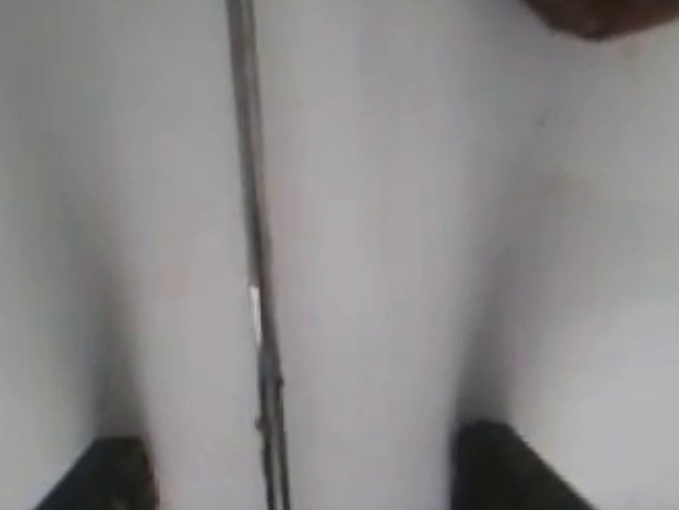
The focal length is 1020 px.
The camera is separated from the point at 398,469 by 129 mm.
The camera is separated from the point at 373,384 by 125 mm.
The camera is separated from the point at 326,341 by 123 mm.
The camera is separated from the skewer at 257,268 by 118 mm.
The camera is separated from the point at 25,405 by 124 mm.
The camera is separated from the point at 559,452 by 129 mm.
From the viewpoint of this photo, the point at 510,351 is 125 mm away.
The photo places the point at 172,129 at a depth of 114 mm.
